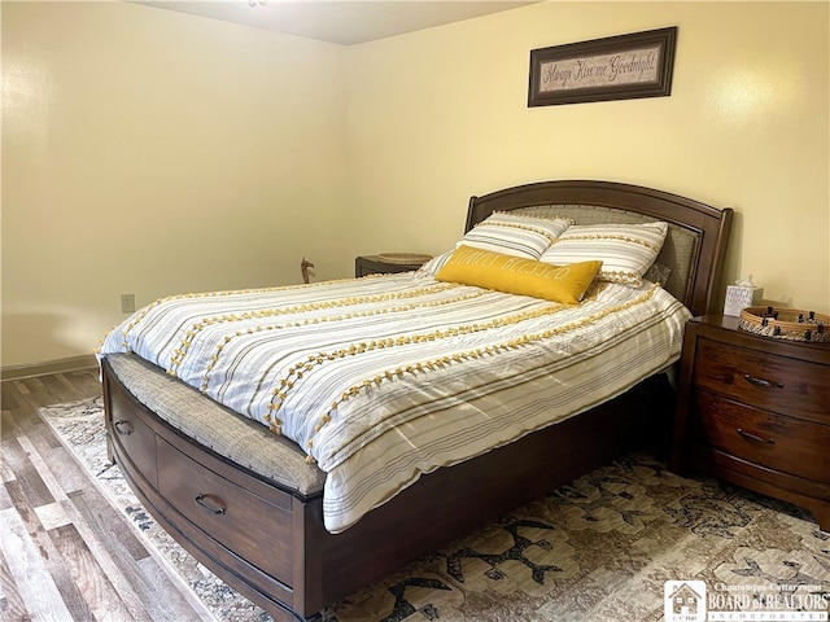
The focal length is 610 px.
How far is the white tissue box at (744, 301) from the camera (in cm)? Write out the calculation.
Edge pixels: (724, 300), (762, 300)
True span ≈ 16.3 cm
Apparent span = 762 - 724 = 38 px
Distance from the camera = focal length · true span / apparent span = 610 · 16.3 / 38 = 261.7 cm
